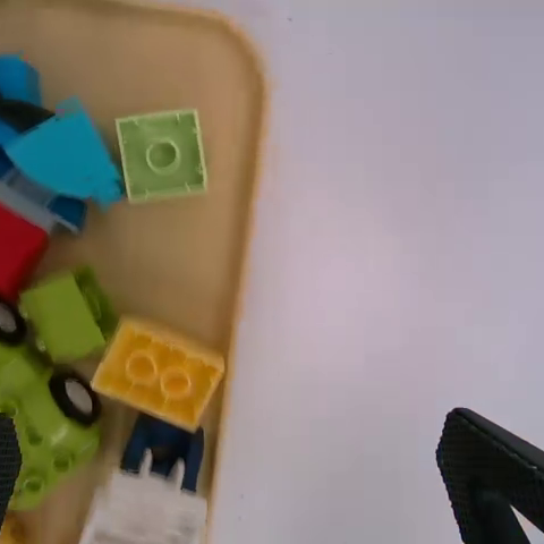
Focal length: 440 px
Operator: The wooden tray at pixel (247, 210) stays put; if you carried the light green block at pixel (163, 156) there, would you move it right or left across the image? Format: JSON
Robot: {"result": "right"}
Operator: To get the yellow two-stud-wide brick at pixel (159, 373) over to the wooden tray at pixel (247, 210), would it have to go right or left in the image? Format: JSON
Robot: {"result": "right"}
Operator: Compared with the wooden tray at pixel (247, 210), is the yellow two-stud-wide brick at pixel (159, 373) down or up in the picture? Format: JSON
Robot: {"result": "down"}
Operator: vertically in the picture, does the light green block at pixel (163, 156) go down or up to reach the yellow two-stud-wide brick at pixel (159, 373)? Format: JSON
Robot: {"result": "down"}
